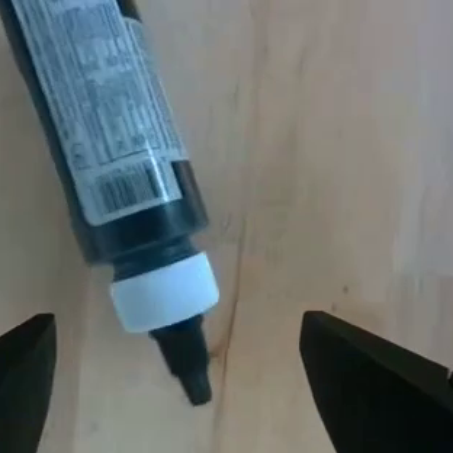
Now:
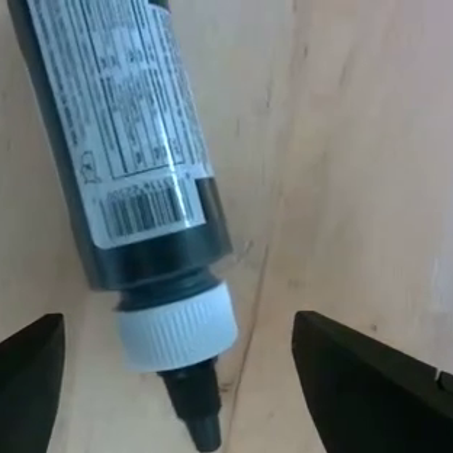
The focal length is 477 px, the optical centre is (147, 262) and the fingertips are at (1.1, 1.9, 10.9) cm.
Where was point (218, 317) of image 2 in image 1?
[199, 278]
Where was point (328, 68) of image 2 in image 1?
[287, 62]
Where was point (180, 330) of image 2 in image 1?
[167, 292]
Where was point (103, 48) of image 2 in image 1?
[85, 56]
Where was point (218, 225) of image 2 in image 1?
[194, 199]
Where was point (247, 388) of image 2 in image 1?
[235, 352]
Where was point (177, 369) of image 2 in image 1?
[167, 327]
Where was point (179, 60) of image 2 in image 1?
[151, 63]
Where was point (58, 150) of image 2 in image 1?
[53, 145]
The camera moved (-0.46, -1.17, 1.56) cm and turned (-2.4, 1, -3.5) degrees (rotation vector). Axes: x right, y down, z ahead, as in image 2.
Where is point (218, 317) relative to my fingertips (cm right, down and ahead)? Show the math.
Same point in image 1: (199, 278)
Lens distortion: small
Without the rotation = (199, 278) rotated by (2.4, -1, 3.5) degrees = (190, 261)
Disparity in y = 261 − 317 = -56 px
Pixels from centre = 261 − 262 = -1 px
Depth = (focal length × move down − pixels from centre × move ahead) / disparity = (477 × (-1.17) − (-1) × 1.56) / (-56) = (-558.09 − (-1.56)) / (-56) = -556.53 / (-56) = 9.9 cm
Right of the camera = (x − centre x) × depth / focal length = (218 − 147) × 9.9 / 477 = 1.5 cm
Down from the camera = (y − centre y) × depth / focal length = (317 − 262) × 9.9 / 477 = 1.1 cm
From the fingertips = (right, down, depth) − fingertips = (1.5, 1.1, 9.9) − (1.1, 1.9, 10.9) = (0.4, -0.8, -1.0) cm
Is that point where the fingertips would close? maybe
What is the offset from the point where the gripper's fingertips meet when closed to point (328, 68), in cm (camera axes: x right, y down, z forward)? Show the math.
Same point in image 1: (287, 62)
Lens distortion: small
Without the rotation = (287, 62) rotated by (2.4, -1, 3.5) degrees = (293, 48)
Disparity in x = 293 − 328 = -35 px
Pixels from centre = 293 − 147 = 146 px
Depth = (focal length × move right − pixels from centre × move ahead) / disparity = (477 × (-0.46) − 146 × 1.56) / (-35) = (-219.42 − 227.76) / (-35) = -447.18 / (-35) = 12.8 cm
Right of the camera = (x − centre x) × depth / focal length = (328 − 147) × 12.8 / 477 = 4.9 cm
Down from the camera = (y − centre y) × depth / focal length = (68 − 262) × 12.8 / 477 = -5.2 cm
From the fingertips = (right, down, depth) − fingertips = (4.9, -5.2, 12.8) − (1.1, 1.9, 10.9) = (3.8, -7.1, 1.9) cm
Is that point where the fingertips would close? no
